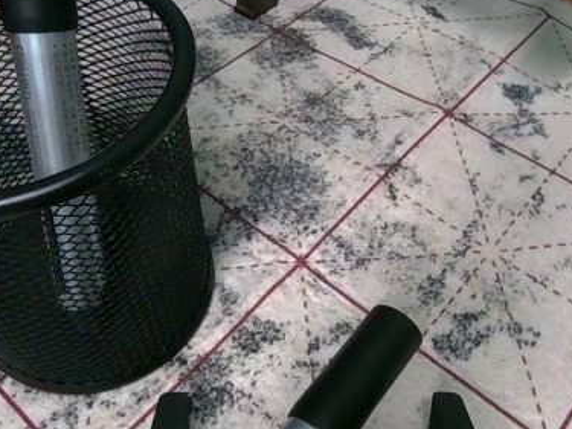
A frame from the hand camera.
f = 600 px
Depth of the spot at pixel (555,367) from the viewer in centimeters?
The depth is 19.4cm.
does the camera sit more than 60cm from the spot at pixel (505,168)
No
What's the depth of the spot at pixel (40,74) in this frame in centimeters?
Its depth is about 15.6cm.
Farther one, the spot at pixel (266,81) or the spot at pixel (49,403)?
The spot at pixel (266,81) is further.
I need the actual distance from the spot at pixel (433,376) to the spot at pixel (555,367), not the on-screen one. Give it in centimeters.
Approximately 4.1cm.
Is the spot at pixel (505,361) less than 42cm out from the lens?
Yes
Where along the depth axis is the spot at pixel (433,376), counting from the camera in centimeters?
19.2cm.
